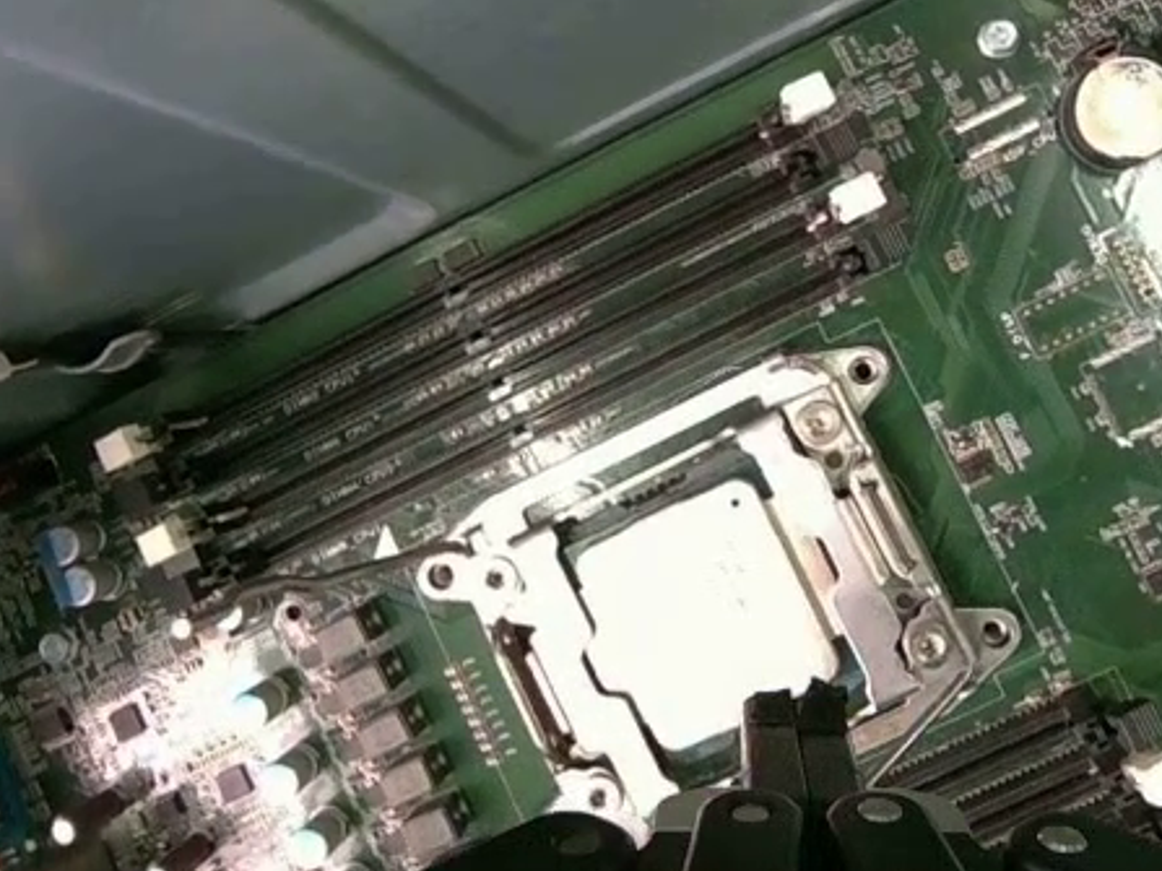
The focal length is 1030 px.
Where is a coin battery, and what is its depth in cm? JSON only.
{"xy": [1121, 107], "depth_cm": 19.3}
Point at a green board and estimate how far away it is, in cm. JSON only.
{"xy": [1137, 339], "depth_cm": 19.6}
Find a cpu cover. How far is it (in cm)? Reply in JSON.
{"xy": [892, 552], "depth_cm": 19.2}
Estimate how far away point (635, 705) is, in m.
0.196
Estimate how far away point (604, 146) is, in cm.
20.7
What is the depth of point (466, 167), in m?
0.187
